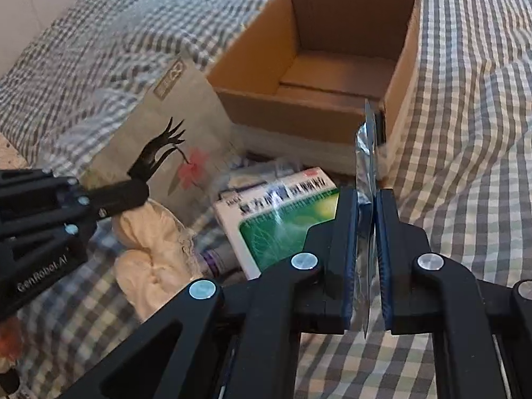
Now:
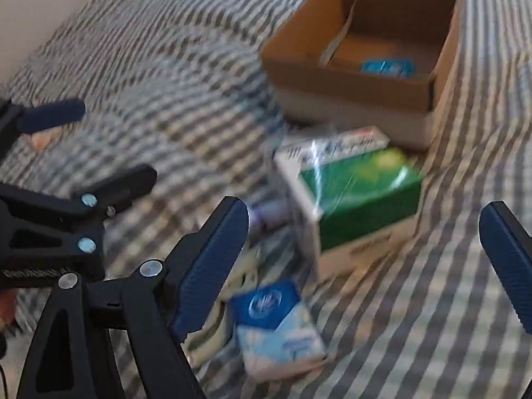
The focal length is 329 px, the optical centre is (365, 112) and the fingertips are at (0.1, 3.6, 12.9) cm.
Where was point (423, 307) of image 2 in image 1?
[375, 365]
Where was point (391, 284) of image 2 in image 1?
[342, 339]
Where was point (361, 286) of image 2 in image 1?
[313, 340]
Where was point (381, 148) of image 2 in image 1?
[329, 190]
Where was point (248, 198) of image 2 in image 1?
[200, 242]
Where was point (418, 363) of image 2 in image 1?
out of view
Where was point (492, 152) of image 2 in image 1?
[455, 179]
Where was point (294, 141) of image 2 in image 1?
[240, 180]
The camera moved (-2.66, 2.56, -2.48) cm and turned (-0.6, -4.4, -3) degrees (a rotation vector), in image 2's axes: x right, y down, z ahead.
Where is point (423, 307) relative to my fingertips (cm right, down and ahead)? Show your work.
Match in image 1: (375, 365)
Lens distortion: too large to triangulate
Depth by eye ~ 18.3 cm
Right of the camera ~ 3.7 cm
Down from the camera ~ 12.5 cm
From the fingertips = (right, down, depth) - fingertips = (3.7, 12.5, 18.3) - (0.1, 3.6, 12.9) = (3.6, 8.9, 5.4) cm
If I closed now, would that point be between the fingertips? no
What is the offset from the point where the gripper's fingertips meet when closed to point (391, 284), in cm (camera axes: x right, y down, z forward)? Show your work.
Match in image 1: (342, 339)
Lens distortion: too large to triangulate
Depth by eye ~ 20.4 cm
Right of the camera ~ 1.8 cm
Down from the camera ~ 11.8 cm
From the fingertips = (right, down, depth) - fingertips = (1.8, 11.8, 20.4) - (0.1, 3.6, 12.9) = (1.7, 8.2, 7.5) cm
If I closed now, would that point be between the fingertips? no
